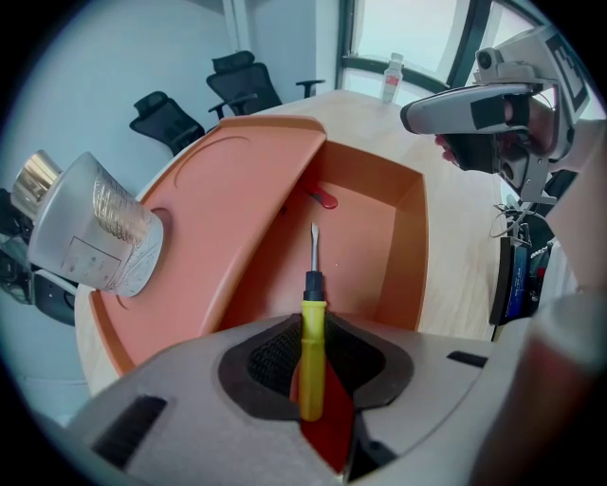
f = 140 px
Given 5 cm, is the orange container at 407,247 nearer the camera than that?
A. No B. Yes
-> A
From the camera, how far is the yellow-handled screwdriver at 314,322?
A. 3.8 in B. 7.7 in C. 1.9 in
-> A
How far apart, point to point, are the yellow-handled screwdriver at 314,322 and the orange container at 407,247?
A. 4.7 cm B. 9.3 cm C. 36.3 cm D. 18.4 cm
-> B
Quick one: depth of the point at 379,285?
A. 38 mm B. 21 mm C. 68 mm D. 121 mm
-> D
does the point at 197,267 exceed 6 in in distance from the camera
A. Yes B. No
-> B
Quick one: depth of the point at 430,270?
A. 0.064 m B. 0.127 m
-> B
